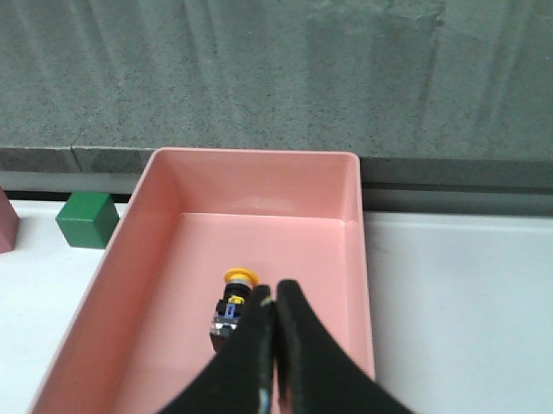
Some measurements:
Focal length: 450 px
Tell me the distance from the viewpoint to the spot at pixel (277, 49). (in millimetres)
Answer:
Its depth is about 730 millimetres.
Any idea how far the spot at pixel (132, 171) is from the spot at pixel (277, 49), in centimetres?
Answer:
32.8 centimetres or so.
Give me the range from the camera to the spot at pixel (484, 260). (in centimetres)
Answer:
About 50.9 centimetres.
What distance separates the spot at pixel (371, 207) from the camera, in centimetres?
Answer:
57.5 centimetres from the camera.
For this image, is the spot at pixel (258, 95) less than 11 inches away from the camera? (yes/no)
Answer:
no
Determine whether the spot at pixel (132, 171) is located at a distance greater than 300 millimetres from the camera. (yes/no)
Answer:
yes
